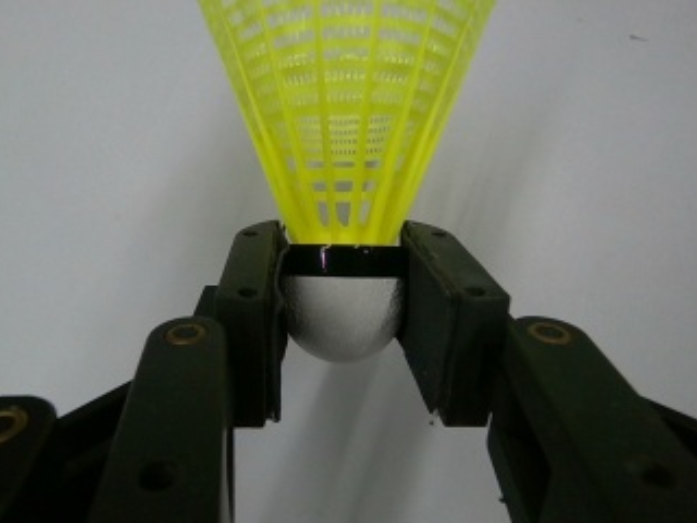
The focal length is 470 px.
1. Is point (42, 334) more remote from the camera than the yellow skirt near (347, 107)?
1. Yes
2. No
1
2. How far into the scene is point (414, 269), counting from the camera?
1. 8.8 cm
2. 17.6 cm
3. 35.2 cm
1
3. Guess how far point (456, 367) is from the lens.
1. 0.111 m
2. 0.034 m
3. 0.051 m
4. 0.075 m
4
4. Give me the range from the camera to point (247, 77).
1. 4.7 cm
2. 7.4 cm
2
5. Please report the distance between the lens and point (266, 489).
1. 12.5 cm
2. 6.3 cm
1
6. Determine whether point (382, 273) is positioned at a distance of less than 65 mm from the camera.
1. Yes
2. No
2
